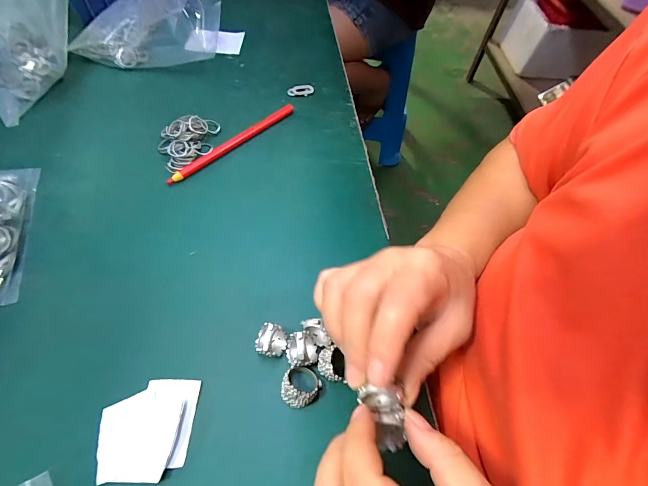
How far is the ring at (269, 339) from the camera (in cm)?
24.5
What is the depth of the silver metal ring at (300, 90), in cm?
41.1
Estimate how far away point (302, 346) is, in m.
0.234
